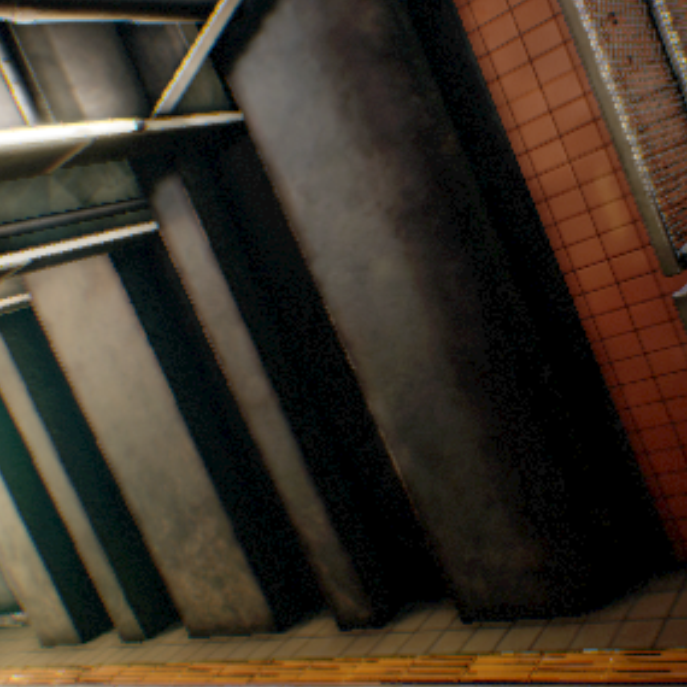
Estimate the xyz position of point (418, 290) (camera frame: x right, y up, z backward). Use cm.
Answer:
(58, 40, -577)

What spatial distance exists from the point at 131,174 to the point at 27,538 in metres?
5.71

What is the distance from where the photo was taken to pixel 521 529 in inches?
231

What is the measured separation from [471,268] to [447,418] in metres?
1.22

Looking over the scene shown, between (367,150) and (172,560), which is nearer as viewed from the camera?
(367,150)

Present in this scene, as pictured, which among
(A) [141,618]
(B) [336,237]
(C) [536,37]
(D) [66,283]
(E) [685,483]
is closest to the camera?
(C) [536,37]

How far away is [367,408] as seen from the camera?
7.05 meters

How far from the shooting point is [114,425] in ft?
29.7

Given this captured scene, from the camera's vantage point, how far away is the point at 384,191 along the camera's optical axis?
568cm

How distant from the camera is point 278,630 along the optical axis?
841 centimetres

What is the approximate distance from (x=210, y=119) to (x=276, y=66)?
0.83 m

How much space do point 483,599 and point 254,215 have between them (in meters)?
3.86

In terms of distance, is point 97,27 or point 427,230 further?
point 97,27

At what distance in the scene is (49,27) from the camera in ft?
19.5

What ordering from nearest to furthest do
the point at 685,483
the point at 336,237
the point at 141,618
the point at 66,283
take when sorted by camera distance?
1. the point at 685,483
2. the point at 336,237
3. the point at 66,283
4. the point at 141,618

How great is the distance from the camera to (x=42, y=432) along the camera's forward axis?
10.1 m

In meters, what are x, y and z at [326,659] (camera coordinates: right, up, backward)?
(-0.08, -2.78, -7.18)

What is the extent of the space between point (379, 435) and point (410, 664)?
74.8 inches

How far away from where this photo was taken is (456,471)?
6113mm

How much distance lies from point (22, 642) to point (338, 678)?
7.66 meters

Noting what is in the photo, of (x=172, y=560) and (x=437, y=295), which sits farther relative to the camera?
(x=172, y=560)

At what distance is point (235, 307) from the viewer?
7.16m

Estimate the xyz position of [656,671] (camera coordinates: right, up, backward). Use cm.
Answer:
(198, -208, -468)
